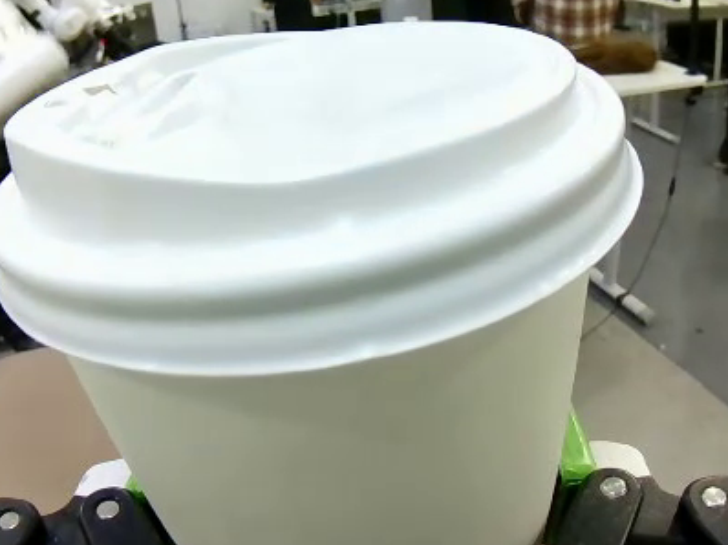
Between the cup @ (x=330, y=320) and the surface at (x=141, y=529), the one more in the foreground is the cup @ (x=330, y=320).
